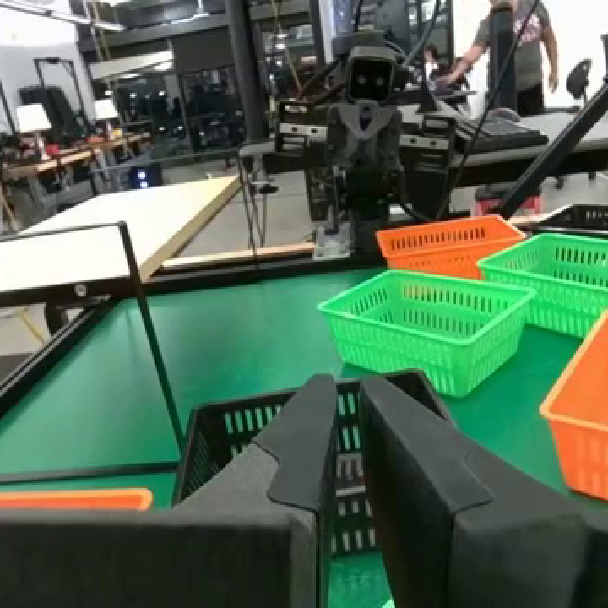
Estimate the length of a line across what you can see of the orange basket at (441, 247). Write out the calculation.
Real size ≈ 14.2 cm
Edge pixels: (387, 261), (517, 242)
Size in the image = sqrt((517 - 387)^2 + (261 - 242)^2) = 131 px
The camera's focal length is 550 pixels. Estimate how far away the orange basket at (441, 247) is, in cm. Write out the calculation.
Distance from the camera = focal length * real size / size in the image = 550 * 14.2 / 131 = 59.6 cm
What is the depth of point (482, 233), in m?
0.66
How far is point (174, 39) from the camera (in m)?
4.10
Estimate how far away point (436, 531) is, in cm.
6.3
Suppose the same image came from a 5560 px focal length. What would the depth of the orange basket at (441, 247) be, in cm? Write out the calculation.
Distance from the camera = focal length * real size / size in the image = 5560 * 14.2 / 131 = 602.7 cm
